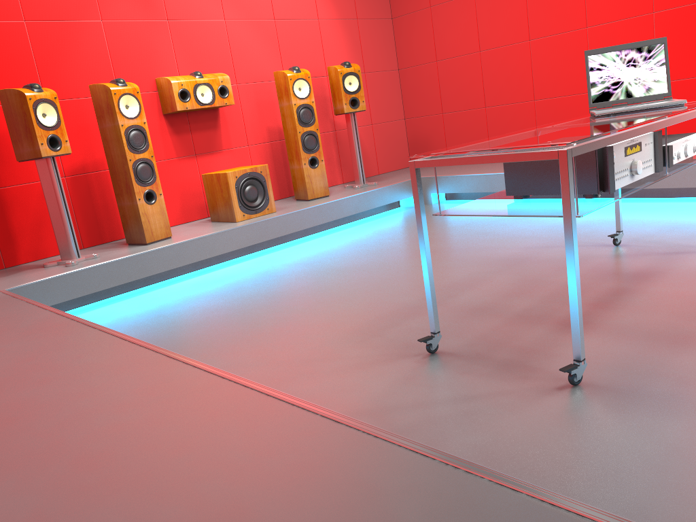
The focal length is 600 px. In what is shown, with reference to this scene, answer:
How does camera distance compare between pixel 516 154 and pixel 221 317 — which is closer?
pixel 516 154

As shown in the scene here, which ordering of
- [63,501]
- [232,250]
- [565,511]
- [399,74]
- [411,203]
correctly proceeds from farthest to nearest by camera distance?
[399,74], [411,203], [232,250], [63,501], [565,511]

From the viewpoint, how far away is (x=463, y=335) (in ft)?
7.35

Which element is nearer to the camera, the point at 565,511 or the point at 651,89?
the point at 565,511

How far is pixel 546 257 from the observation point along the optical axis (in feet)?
10.1

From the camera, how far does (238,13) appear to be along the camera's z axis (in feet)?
16.0

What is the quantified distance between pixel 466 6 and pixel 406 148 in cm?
151

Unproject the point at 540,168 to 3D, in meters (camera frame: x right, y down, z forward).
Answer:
(0.63, -0.31, 1.99)

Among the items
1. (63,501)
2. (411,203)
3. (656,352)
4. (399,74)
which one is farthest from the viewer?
(399,74)

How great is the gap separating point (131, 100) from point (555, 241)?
2.72 m

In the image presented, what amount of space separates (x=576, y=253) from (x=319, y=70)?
4.31 meters

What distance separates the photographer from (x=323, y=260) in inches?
150

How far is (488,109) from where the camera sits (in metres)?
5.58

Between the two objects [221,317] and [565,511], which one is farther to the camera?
[221,317]

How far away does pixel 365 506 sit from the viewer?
3.09 feet

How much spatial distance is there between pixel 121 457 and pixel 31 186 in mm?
3269

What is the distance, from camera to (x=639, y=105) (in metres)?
2.48

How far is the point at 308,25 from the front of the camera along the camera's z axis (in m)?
5.38

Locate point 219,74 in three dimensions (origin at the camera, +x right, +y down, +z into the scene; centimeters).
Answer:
(-98, -142, 460)

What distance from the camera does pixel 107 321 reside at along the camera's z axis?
3.18 m

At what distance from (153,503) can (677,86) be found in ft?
15.3

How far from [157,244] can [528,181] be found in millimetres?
2602

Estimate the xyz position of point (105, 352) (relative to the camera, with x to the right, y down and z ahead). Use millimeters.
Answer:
(-758, 286, 1884)
